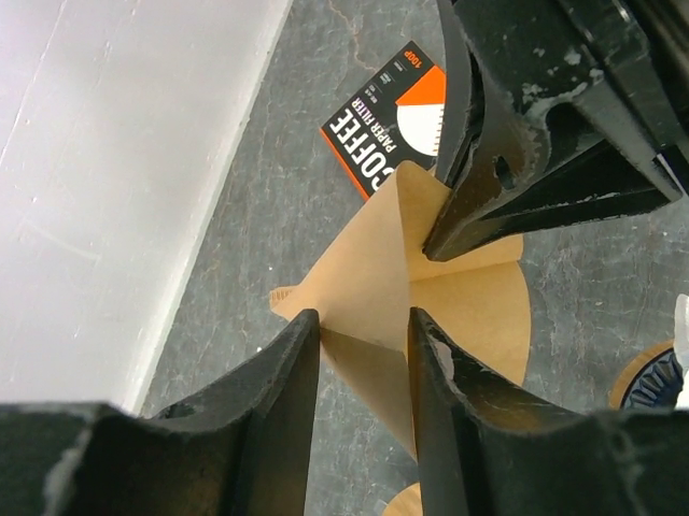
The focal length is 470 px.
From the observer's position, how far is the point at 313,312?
13.9cm

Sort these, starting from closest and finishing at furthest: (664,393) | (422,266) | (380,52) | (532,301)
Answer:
(422,266) < (664,393) < (532,301) < (380,52)

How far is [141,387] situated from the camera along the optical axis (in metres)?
0.634

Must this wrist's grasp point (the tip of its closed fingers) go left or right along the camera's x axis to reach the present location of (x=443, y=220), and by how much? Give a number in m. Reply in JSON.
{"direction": "right", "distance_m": 0.026}

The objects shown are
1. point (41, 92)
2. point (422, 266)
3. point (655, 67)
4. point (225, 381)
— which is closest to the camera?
point (655, 67)

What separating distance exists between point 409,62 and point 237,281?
327mm

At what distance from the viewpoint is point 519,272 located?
19.5cm

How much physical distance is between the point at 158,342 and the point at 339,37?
0.465 metres

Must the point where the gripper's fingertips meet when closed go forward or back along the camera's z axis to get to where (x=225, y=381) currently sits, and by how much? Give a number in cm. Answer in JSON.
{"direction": "back", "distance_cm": 5.9}

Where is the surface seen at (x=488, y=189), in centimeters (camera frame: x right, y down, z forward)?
(3.5, -1.7, 11.2)

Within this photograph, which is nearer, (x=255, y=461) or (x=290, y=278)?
(x=255, y=461)

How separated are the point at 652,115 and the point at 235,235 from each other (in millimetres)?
570

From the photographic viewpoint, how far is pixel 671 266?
37.4cm

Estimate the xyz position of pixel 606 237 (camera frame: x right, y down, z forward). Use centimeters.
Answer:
(23.4, -1.9, 40.2)

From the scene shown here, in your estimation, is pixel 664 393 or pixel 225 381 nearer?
pixel 225 381

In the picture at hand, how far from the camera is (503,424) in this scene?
0.060 meters

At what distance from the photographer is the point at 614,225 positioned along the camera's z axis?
0.400m

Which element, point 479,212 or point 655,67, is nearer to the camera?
point 655,67

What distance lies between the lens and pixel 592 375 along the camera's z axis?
0.386 m

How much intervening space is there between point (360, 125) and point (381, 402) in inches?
15.33

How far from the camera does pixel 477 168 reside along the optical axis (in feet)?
0.377

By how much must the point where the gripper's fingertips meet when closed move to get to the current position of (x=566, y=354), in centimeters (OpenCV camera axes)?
(19.0, 6.6, 25.0)

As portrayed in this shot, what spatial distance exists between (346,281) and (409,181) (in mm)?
36

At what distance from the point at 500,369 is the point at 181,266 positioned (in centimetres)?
53.2

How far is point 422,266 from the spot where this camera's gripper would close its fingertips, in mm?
38

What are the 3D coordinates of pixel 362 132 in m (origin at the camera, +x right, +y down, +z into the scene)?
(0.019, -0.128, 0.477)

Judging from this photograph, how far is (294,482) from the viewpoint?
3.78 inches
